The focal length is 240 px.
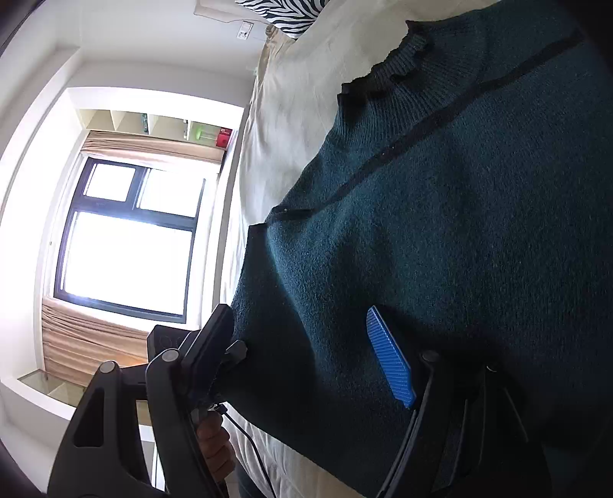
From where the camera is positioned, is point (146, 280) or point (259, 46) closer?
point (259, 46)

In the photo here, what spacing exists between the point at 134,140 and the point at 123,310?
5.684ft

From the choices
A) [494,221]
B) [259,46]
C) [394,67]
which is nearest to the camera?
[494,221]

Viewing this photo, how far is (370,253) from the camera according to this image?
0.443 ft

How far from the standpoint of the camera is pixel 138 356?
1.499m

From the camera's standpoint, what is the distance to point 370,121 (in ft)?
0.510

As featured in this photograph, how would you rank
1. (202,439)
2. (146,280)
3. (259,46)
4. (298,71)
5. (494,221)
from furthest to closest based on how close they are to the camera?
(146,280)
(259,46)
(298,71)
(202,439)
(494,221)

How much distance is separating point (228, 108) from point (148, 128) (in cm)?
99.0

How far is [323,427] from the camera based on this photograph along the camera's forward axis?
13.4cm

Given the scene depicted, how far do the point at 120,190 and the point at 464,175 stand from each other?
9.279ft

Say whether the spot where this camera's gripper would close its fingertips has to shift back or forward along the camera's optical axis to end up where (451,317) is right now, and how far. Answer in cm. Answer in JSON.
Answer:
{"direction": "back", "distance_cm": 4.4}

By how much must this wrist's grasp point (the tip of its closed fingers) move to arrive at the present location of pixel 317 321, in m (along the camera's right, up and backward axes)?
(0.011, -0.015, -0.028)

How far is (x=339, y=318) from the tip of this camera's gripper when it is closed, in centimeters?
3.0

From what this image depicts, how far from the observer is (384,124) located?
14.2 centimetres

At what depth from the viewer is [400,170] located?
12.5 centimetres

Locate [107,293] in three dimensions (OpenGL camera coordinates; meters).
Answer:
(-1.889, -0.454, -1.717)

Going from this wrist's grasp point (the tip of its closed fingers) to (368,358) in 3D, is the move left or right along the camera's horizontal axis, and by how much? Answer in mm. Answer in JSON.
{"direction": "right", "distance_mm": 39}

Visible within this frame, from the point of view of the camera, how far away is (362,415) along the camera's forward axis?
0.113 meters

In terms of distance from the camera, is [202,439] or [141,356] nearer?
[202,439]

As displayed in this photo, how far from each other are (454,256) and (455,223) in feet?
0.050

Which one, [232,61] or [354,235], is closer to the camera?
[354,235]

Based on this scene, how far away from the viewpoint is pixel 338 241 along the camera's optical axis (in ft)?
0.517

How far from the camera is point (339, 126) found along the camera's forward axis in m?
0.188

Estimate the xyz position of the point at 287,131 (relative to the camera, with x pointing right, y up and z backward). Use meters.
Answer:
(-0.018, 0.182, -0.340)

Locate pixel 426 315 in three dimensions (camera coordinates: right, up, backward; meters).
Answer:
(0.060, -0.032, -0.098)

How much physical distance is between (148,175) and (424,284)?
2796 millimetres

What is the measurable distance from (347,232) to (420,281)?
0.061 m
